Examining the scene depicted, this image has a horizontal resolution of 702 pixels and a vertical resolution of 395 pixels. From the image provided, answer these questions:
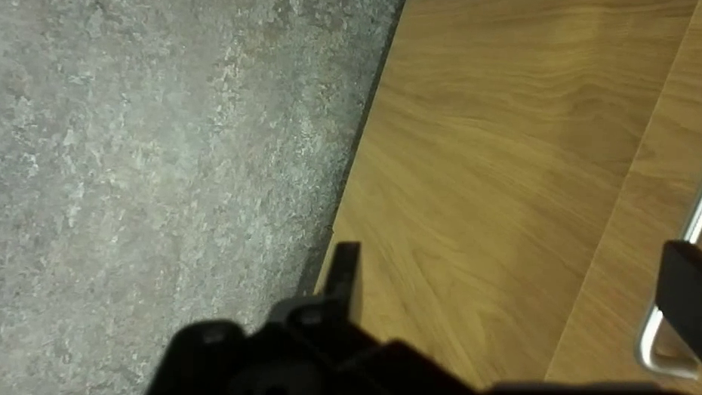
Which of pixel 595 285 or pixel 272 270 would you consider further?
pixel 272 270

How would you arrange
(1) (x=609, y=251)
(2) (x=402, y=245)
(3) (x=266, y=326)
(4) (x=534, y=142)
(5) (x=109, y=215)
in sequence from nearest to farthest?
(3) (x=266, y=326)
(1) (x=609, y=251)
(4) (x=534, y=142)
(2) (x=402, y=245)
(5) (x=109, y=215)

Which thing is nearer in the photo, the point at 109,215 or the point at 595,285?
the point at 595,285

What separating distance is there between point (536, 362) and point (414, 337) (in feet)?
0.634

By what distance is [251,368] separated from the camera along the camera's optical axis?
0.112 m

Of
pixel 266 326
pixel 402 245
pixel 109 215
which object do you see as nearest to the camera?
pixel 266 326

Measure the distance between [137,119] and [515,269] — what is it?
641 mm

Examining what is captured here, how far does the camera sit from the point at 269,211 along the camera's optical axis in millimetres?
928

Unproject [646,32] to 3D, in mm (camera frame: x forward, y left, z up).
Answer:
(309, -173, 96)

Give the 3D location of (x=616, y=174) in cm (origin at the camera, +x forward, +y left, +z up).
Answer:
(30.6, -15.3, 1.3)

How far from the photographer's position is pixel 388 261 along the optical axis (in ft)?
2.087

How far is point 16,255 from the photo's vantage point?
85.0 centimetres

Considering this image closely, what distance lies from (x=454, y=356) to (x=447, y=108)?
0.836 feet

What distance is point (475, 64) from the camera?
52.8cm

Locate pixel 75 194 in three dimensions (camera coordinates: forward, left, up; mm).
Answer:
(845, 398, 5)

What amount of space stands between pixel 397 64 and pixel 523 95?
1.189 ft

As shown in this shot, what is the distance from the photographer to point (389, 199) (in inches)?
26.73

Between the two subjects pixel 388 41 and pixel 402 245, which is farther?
pixel 388 41

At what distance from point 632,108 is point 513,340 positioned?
0.169 meters

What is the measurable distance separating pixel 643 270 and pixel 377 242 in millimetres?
446

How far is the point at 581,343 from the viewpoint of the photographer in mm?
281

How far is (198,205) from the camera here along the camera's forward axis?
2.935ft

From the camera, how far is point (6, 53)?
773 mm
